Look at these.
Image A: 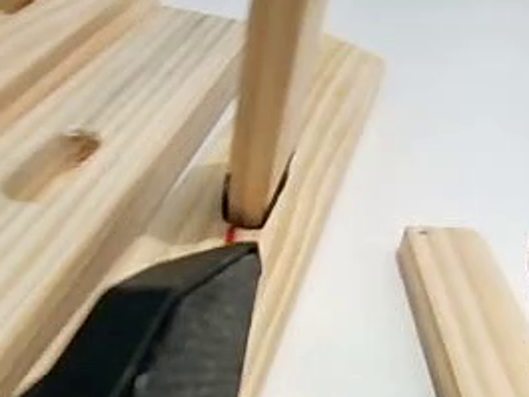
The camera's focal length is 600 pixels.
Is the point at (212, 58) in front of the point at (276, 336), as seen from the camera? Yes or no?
No.
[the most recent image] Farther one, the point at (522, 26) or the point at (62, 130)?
The point at (522, 26).
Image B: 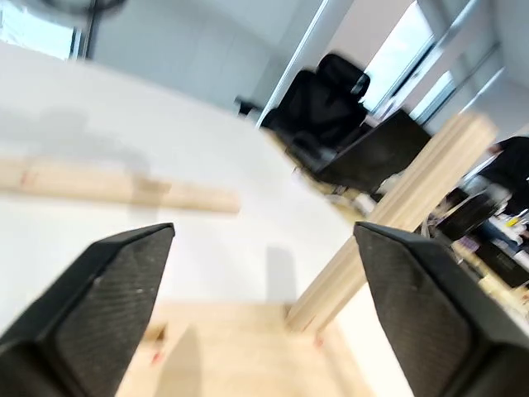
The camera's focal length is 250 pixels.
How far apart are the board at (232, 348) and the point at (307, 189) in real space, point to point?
41.7 centimeters.
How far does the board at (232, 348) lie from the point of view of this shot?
18.4 centimeters.
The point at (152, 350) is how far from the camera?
15.9 centimeters.
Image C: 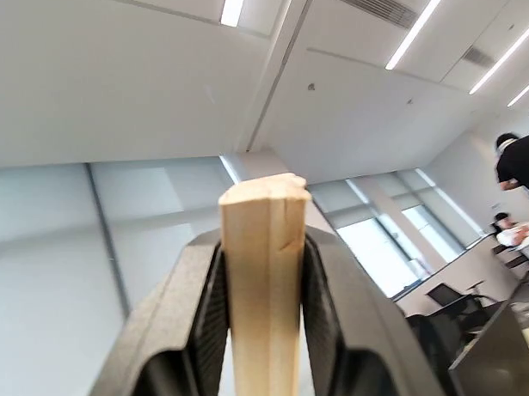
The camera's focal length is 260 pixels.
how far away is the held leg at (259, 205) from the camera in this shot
7.2 centimeters.
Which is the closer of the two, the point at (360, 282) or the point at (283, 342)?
The point at (360, 282).
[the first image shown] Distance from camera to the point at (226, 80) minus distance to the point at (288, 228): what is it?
4.7 centimeters.
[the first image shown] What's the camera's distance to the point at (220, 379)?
8.9 centimeters.
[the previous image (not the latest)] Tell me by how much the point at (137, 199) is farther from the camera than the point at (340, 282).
5.7 centimeters.
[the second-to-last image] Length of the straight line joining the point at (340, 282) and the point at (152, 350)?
14.1 centimeters.
